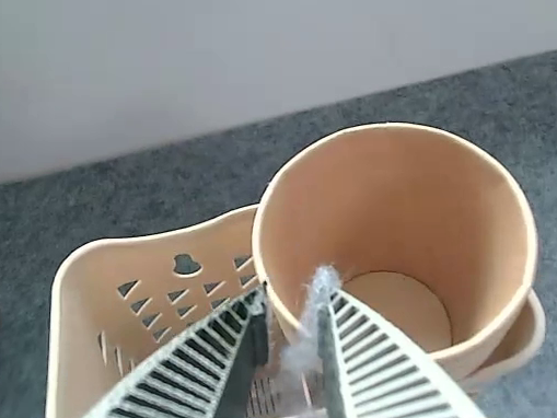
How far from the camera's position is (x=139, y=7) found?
13.25 inches

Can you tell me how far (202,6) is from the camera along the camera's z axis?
1.137 feet

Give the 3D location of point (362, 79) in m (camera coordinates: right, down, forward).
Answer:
(0.073, -0.112, 0.431)

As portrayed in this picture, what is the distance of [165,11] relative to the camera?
1.125 feet

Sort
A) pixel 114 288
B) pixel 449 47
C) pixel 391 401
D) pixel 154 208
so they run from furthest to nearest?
pixel 449 47 → pixel 154 208 → pixel 114 288 → pixel 391 401

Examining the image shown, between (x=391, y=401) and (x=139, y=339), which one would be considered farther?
(x=139, y=339)

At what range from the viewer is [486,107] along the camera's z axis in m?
0.421

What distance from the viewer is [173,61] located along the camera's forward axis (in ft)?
1.226

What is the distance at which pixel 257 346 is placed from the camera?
0.125 metres

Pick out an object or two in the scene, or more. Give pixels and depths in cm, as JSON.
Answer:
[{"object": "top cup", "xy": [403, 213], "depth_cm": 18.5}]

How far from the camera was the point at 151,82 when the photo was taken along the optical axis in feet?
1.256

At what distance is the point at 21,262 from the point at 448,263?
31.4 cm

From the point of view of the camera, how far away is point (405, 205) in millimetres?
182

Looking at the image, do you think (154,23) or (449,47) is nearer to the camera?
(154,23)

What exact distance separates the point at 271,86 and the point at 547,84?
9.41 inches

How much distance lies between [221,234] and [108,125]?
260mm

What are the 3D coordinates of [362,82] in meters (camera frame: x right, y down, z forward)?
(0.073, -0.110, 0.434)

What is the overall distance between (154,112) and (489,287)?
1.032 feet
